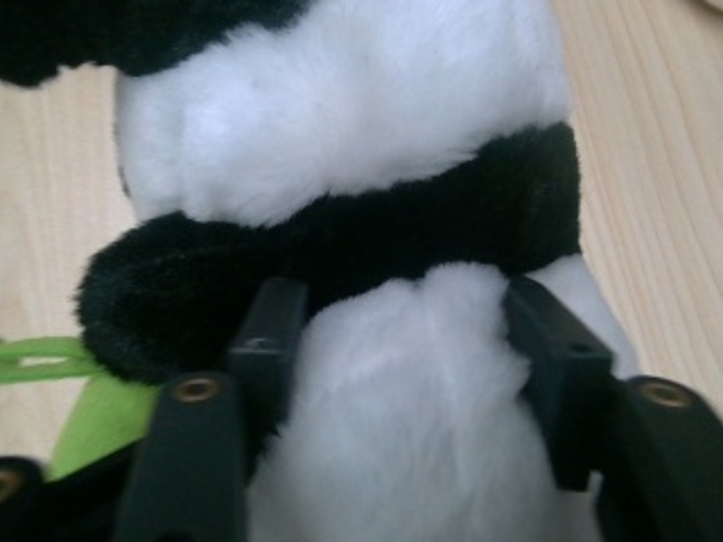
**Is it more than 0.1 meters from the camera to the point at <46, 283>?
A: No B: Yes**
B

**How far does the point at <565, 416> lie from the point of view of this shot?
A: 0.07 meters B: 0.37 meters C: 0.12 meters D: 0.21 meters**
A

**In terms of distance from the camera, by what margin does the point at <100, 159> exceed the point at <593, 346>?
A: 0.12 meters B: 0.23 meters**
A

